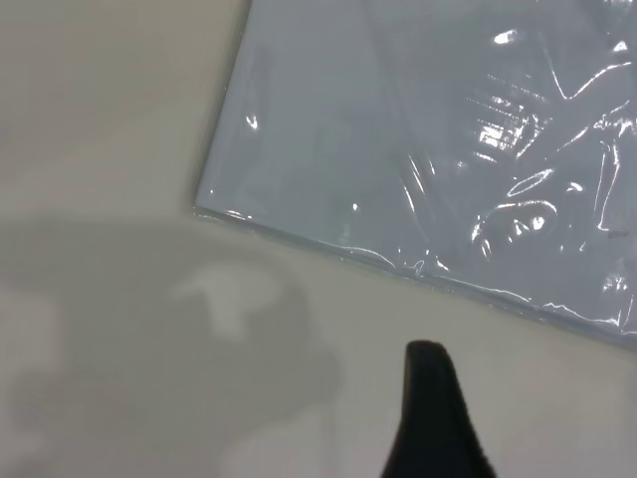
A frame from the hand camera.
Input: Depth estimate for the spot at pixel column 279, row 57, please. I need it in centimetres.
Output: 32.2 centimetres.
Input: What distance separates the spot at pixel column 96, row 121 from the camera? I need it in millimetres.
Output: 293 millimetres.
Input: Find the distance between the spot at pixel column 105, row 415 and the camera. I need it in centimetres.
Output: 28.8 centimetres.
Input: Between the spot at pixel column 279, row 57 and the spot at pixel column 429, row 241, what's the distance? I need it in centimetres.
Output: 12.9 centimetres.
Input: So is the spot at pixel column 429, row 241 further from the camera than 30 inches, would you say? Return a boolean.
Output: False
